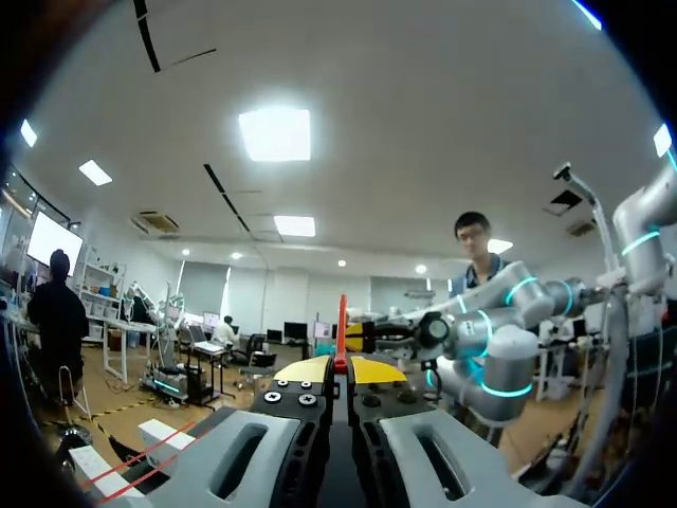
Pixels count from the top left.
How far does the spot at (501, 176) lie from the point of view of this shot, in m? 1.89
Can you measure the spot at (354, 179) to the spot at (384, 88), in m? 1.14
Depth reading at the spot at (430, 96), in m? 1.23
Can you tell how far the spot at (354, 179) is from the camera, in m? 2.29
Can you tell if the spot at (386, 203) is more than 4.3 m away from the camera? No.
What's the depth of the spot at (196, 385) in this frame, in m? 1.91
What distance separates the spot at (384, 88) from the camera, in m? 1.22
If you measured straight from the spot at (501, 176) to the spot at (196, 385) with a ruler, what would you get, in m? 4.23
